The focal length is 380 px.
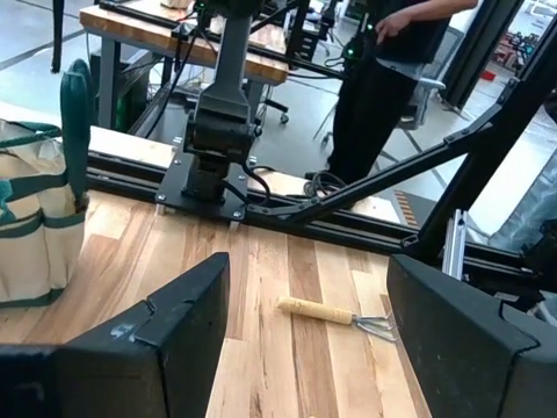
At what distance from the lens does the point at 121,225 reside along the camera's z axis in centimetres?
49.4

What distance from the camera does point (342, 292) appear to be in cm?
51.6

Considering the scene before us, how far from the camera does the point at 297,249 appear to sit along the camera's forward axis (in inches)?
22.19

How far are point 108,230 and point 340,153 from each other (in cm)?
166.3

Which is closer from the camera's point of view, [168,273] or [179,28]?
[168,273]

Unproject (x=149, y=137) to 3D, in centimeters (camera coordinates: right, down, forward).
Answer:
(-74.5, -41.0, 216.0)

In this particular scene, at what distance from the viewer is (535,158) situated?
13.305 ft

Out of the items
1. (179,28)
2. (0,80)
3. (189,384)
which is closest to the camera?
(189,384)

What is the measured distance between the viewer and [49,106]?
242.5 centimetres

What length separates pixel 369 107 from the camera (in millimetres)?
1761

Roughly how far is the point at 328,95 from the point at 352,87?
2638 millimetres

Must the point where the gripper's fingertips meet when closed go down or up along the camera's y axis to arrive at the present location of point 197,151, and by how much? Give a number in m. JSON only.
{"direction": "up", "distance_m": 0.097}

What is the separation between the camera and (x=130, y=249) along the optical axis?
1.521 ft

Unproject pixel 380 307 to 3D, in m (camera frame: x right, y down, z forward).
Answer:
(0.138, 0.134, 0.510)

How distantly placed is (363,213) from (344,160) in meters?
1.34

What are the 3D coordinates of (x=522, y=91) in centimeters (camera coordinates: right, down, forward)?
(30.0, -14.5, 46.0)

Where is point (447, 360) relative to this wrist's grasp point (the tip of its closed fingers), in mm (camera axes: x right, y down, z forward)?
(25, 11, -33)

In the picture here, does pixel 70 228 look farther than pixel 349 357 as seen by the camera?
No

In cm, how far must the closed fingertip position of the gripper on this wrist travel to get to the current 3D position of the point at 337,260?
47.1

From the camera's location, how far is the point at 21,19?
357.8 centimetres

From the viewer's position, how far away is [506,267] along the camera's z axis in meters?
0.66

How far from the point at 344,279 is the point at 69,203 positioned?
0.36 metres

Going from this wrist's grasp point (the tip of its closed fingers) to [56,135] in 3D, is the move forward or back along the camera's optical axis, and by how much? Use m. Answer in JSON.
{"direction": "forward", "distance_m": 0.245}

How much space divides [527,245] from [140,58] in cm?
191.4

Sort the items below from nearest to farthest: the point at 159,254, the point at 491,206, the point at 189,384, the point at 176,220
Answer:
1. the point at 189,384
2. the point at 159,254
3. the point at 176,220
4. the point at 491,206

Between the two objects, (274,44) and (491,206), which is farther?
(491,206)

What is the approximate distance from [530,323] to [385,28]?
5.503ft
